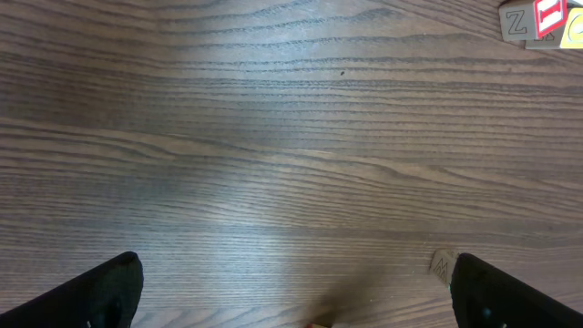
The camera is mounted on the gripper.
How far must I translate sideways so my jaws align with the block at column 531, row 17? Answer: 18.7cm to the right
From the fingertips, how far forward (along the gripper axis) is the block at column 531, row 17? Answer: 18.5cm
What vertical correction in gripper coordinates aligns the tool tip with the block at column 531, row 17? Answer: 7.5cm up
